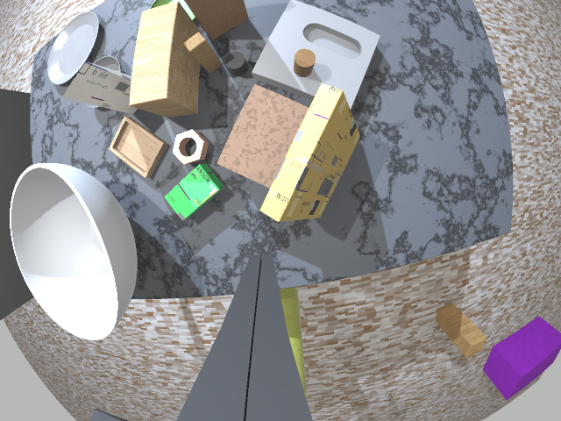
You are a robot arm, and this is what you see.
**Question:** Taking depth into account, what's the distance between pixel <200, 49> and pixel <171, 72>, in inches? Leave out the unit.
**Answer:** 1.7

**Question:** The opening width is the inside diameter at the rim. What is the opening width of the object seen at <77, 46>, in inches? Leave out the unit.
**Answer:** 5.6

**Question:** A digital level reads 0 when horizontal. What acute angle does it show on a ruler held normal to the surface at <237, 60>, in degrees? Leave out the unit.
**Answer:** 89

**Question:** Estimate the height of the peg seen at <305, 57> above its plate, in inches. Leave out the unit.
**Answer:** 1.3

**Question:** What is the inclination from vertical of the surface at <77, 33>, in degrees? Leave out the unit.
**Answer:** 89

